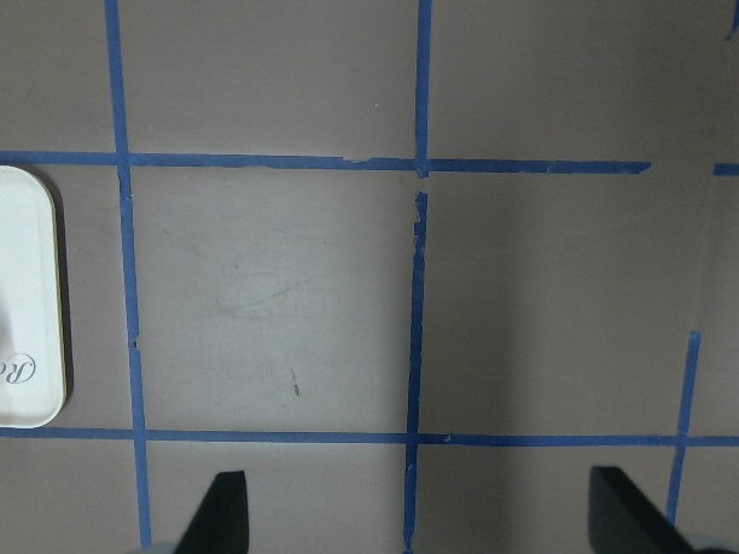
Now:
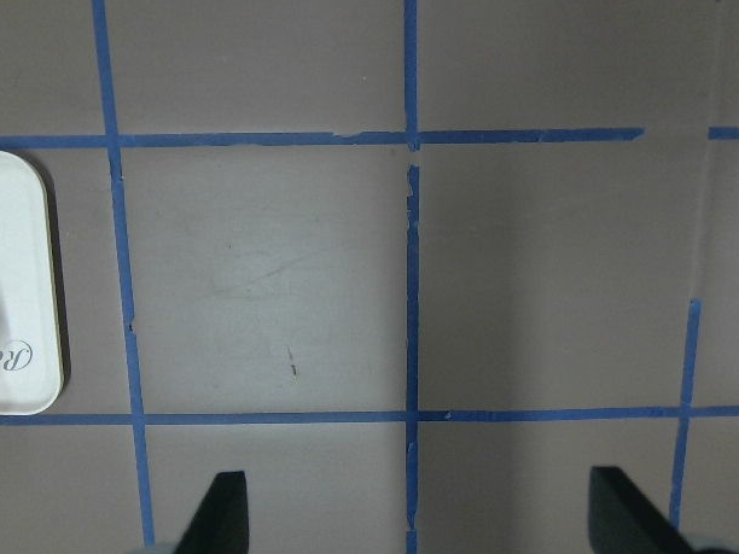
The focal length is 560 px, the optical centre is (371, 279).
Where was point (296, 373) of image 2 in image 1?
[298, 393]
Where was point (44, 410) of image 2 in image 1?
[46, 424]
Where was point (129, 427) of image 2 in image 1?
[131, 442]
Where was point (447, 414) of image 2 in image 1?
[447, 438]
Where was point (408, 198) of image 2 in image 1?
[416, 224]
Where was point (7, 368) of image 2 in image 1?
[10, 381]
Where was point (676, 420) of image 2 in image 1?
[673, 449]
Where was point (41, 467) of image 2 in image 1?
[41, 479]
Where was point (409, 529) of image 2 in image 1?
[406, 549]
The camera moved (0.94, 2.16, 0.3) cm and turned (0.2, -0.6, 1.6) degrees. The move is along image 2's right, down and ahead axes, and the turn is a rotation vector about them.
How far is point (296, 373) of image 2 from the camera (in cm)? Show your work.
Match in image 1: (298, 393)
Lens distortion: small
Corrected for the turn = (298, 393) rotated by (-0.2, 0.6, -1.6) degrees = (307, 397)
Disparity in y = 397 − 373 = 24 px
Pixels from centre = 397 − 279 = 118 px
Depth = (focal length × move down − pixels from centre × move ahead) ÷ disparity = (560 × 2.16 − 118 × 0.3) ÷ 24 = (1209.6 − 35.4) ÷ 24 = 1174.2 ÷ 24 = 48.9 cm
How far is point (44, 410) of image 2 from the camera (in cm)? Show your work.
Match in image 1: (46, 424)
Lens distortion: small
Corrected for the turn = (46, 424) rotated by (-0.2, 0.6, -1.6) degrees = (58, 434)
Disparity in y = 434 − 410 = 24 px
Pixels from centre = 434 − 279 = 155 px
Depth = (focal length × move down − pixels from centre × move ahead) ÷ disparity = (560 × 2.16 − 155 × 0.3) ÷ 24 = (1209.6 − 46.5) ÷ 24 = 1163.1 ÷ 24 = 48.5 cm
